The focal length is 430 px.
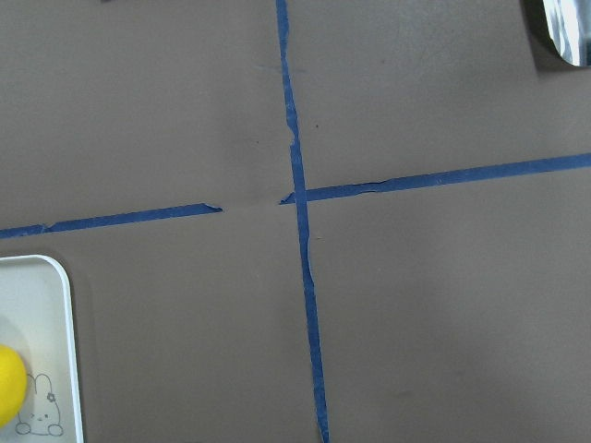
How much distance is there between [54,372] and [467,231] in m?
0.421

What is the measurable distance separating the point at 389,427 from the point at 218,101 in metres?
0.318

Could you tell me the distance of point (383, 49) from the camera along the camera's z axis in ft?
1.153

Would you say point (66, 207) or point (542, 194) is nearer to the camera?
point (542, 194)

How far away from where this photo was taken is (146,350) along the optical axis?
0.409 metres

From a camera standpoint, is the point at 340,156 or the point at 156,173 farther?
the point at 156,173

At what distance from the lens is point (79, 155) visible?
425mm

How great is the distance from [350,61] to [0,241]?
402mm

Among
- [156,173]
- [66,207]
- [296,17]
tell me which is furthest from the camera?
[66,207]

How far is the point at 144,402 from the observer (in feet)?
1.347

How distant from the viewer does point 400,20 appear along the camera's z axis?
0.348m

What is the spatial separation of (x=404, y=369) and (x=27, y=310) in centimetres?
38.0

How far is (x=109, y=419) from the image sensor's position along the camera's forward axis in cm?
42.0

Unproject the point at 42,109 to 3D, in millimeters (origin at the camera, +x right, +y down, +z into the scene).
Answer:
(-259, -113, 435)

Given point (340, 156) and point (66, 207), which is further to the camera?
point (66, 207)

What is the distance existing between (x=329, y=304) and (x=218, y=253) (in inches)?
4.35

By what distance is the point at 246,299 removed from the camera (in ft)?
1.259

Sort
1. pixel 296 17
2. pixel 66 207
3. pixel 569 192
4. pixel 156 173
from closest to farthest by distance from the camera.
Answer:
pixel 569 192 → pixel 296 17 → pixel 156 173 → pixel 66 207

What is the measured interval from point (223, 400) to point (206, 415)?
0.077ft

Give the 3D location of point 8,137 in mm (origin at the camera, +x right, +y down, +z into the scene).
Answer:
(-302, -86, 447)

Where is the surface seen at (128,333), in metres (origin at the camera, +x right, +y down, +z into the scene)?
(-0.163, 0.110, 0.414)

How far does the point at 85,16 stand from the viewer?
1.383 ft

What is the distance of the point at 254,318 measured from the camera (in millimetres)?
382
